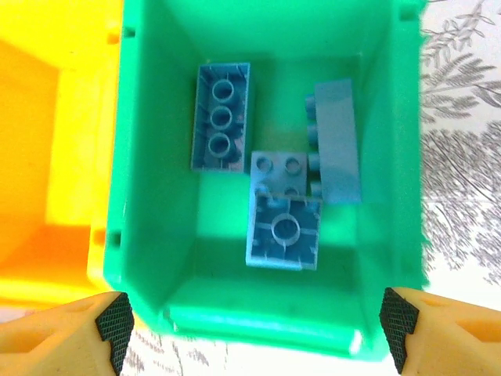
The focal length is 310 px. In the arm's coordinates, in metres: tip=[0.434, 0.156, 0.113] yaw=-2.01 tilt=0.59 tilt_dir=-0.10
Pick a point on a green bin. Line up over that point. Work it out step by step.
Green bin: pixel (149, 117)
Spot straight below the gripper: (281, 273)
Error right in the image: about -0.054 m
Error up in the image: about 0.073 m
Image right, in the arm's axes = (cos(yaw), sin(yaw)) = (cos(-2.01), sin(-2.01)) = (-0.425, -0.905)
Image up, in the arm's axes = (-sin(yaw), cos(yaw)) = (0.905, -0.425)
Move = error right * image right + error up * image up = -0.054 * (-0.425, -0.905) + 0.073 * (0.905, -0.425) = (0.089, 0.018) m
New position = tip + move = (0.434, 0.156) + (0.089, 0.018) = (0.523, 0.174) m
Length of the move = sqrt(0.089^2 + 0.018^2) = 0.091 m
Lined up before moving (within 0.02 m)? 0.091 >= 0.02, so no
